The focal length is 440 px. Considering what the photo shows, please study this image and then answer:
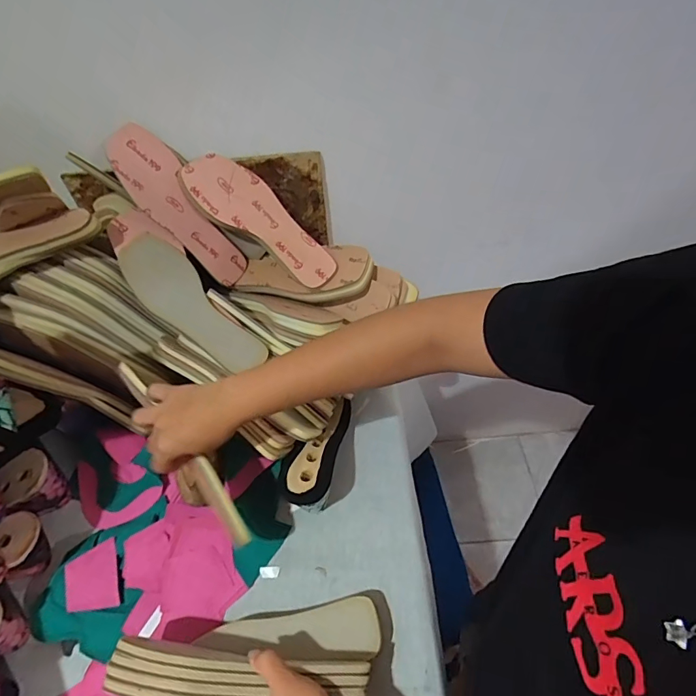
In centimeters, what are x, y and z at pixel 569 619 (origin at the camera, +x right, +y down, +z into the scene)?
(10.9, 13.4, 21.7)

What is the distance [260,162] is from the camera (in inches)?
24.12

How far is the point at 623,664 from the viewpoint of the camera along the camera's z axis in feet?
0.627

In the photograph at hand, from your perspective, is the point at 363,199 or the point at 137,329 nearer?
the point at 137,329

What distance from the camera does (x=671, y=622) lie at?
17.8 cm

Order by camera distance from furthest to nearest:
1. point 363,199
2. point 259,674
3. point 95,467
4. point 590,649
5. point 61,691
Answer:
point 363,199 > point 95,467 > point 61,691 > point 259,674 > point 590,649

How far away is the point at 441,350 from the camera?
1.199 ft

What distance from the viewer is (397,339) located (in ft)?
1.235

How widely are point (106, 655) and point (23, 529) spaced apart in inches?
6.70

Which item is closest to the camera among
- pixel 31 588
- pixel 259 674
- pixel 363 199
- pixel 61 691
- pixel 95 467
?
pixel 259 674

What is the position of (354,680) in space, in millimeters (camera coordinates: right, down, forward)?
(6, 299, 396)

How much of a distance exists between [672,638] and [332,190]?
2.206ft

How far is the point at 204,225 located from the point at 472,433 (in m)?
1.079

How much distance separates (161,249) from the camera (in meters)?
0.588

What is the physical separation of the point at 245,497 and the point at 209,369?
17.4cm

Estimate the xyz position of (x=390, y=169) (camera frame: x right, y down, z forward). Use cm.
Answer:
(6.1, -25.6, 63.2)

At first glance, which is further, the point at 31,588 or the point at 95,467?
the point at 95,467

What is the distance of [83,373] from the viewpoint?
0.597 meters

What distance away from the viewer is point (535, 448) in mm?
1371

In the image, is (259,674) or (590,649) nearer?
(590,649)

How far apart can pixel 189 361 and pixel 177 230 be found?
0.181 metres

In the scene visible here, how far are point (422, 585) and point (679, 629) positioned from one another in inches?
15.24

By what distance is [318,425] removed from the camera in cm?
55.2
